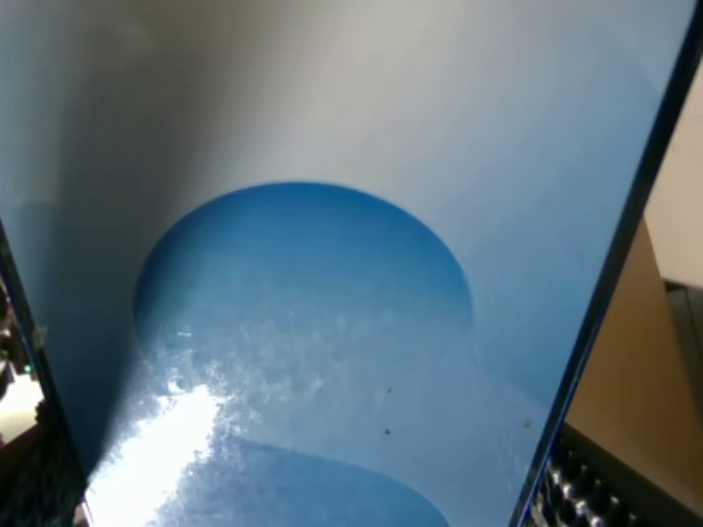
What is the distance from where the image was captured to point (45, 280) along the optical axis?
7.2 centimetres

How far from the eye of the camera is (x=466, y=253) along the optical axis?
0.242ft

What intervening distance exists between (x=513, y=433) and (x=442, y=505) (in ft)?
0.063

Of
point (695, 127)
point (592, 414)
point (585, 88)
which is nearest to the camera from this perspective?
point (585, 88)

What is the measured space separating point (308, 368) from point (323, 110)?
38 mm

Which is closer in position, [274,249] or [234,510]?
[274,249]

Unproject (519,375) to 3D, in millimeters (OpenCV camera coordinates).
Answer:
(24, 16, 83)

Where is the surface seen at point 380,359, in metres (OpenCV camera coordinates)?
(0.004, 0.014, 0.081)

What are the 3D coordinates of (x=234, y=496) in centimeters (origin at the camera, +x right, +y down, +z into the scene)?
(-2.0, 4.0, 9.4)

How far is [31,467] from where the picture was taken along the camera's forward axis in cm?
8.2

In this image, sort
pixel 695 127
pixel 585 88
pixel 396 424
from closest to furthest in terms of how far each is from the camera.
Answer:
pixel 585 88, pixel 396 424, pixel 695 127

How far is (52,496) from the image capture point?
0.088m

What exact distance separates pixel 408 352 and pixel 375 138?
0.032m

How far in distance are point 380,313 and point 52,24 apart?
53 millimetres

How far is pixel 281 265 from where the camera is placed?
0.074 metres

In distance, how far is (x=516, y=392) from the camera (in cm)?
8.4

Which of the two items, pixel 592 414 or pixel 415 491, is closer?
pixel 415 491

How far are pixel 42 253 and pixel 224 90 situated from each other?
0.110 feet

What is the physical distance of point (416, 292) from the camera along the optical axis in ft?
0.251

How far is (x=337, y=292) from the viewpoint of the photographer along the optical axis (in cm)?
7.6

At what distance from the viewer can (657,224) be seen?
0.899 m

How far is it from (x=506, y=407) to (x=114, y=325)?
5.8 cm

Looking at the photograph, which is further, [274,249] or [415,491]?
[415,491]
